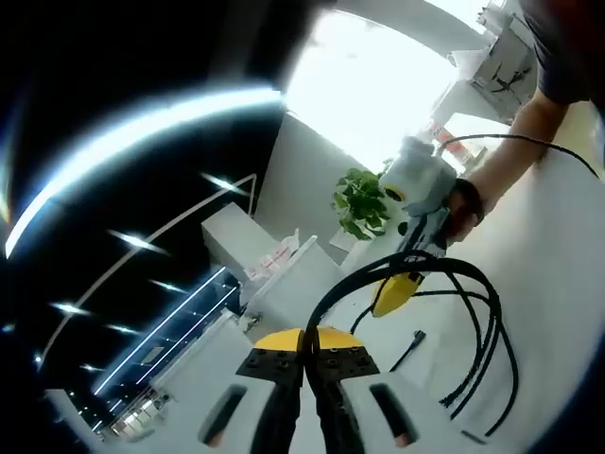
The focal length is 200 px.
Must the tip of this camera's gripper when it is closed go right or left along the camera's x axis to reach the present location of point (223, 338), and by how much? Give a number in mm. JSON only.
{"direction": "left", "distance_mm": 277}

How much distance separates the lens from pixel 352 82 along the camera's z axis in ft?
6.136

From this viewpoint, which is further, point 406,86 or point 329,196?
point 329,196

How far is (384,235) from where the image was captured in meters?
0.849

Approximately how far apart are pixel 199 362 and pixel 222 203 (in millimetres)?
3232

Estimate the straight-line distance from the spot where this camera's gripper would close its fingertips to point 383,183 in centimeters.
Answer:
15.5

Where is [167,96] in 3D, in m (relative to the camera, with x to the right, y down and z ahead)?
(-1.397, -1.321, 1.241)

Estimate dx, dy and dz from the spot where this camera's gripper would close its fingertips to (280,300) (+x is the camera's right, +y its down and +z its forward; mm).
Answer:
(-99, 188, 525)

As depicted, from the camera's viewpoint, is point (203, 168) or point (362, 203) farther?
point (203, 168)

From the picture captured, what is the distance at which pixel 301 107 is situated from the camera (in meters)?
2.441

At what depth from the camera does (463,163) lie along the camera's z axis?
1.437 ft

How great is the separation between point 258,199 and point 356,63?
10.696 ft

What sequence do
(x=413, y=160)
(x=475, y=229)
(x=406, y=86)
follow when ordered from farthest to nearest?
(x=406, y=86) > (x=475, y=229) > (x=413, y=160)

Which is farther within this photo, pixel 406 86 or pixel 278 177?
pixel 278 177

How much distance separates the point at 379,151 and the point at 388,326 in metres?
2.342

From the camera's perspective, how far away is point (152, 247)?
93.40 inches

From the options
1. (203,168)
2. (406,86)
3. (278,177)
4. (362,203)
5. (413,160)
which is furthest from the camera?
(278,177)

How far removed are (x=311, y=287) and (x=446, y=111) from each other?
2195 millimetres

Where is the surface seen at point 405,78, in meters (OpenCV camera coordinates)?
(1.033, -1.644, 1.515)

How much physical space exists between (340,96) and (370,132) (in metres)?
0.594

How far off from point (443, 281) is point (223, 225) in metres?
3.156

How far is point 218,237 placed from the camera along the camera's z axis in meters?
2.826

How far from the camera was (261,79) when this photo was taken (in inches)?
79.40

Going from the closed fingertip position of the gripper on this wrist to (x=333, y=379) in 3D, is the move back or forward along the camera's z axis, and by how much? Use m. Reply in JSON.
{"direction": "back", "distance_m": 0.066}

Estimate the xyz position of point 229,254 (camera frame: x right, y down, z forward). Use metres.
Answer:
(-1.191, 0.359, 2.772)

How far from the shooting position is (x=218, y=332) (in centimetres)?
53.8

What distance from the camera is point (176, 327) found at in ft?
12.738
